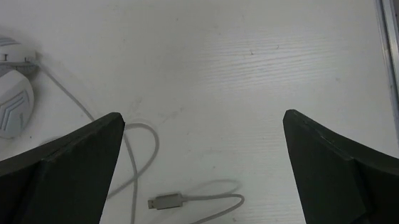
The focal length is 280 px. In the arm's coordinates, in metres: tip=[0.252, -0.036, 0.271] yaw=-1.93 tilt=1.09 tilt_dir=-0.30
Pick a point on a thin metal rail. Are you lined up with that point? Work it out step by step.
Thin metal rail: pixel (386, 35)
Going straight down, the gripper lands at: (231, 132)
Gap right in the picture ≈ 0.221 m
Gap up in the picture ≈ 0.128 m
Picture right, in the arm's axes = (cos(yaw), sin(yaw)) = (cos(-1.93), sin(-1.93)) = (-0.352, -0.936)
Picture up, in the arm's axes = (-sin(yaw), cos(yaw)) = (0.936, -0.352)
Move = gap right × picture right + gap up × picture up = 0.221 × (-0.352, -0.936) + 0.128 × (0.936, -0.352) = (0.042, -0.252) m
Target = tip + move = (0.252, -0.036) + (0.042, -0.252) = (0.294, -0.288) m
Distance to move = √(0.042² + (-0.252)²) = 0.255 m
Lined up (within 0.02 m)? 0.255 ≥ 0.02, so no
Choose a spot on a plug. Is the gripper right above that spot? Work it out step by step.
Plug: pixel (167, 200)
Going straight down, the gripper lands at: (231, 132)
Gap right in the picture ≈ -0.091 m
Gap up in the picture ≈ -0.093 m
Picture right, in the arm's axes = (cos(yaw), sin(yaw)) = (cos(-1.93), sin(-1.93)) = (-0.352, -0.936)
Picture up, in the arm's axes = (-sin(yaw), cos(yaw)) = (0.936, -0.352)
Move = gap right × picture right + gap up × picture up = -0.091 × (-0.352, -0.936) + (-0.093) × (0.936, -0.352) = (-0.055, 0.118) m
Target = tip + move = (0.252, -0.036) + (-0.055, 0.118) = (0.197, 0.082) m
Distance to move = √((-0.055)² + 0.118²) = 0.130 m
Lined up (within 0.02 m)? 0.130 ≥ 0.02, so no
